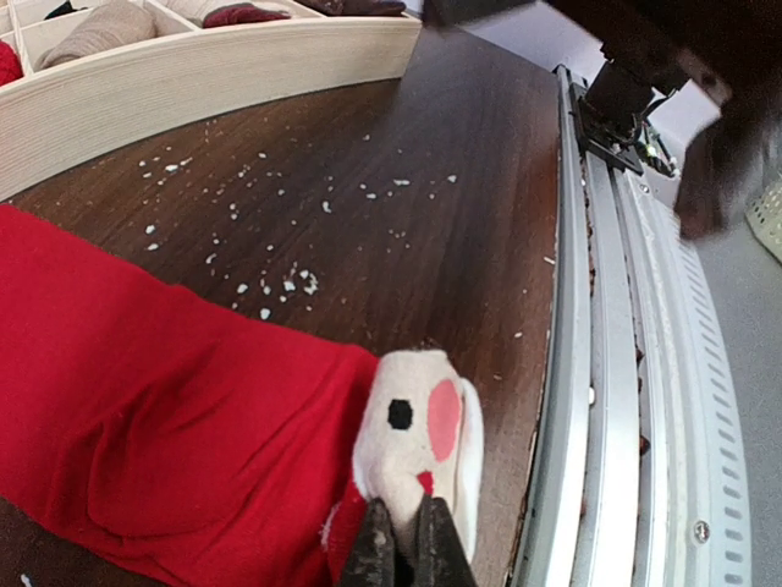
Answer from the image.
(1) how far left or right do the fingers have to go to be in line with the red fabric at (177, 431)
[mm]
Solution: 59 mm left.
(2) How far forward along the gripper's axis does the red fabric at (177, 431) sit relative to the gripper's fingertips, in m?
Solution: Roughly 0.006 m.
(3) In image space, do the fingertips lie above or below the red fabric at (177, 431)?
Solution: Below.
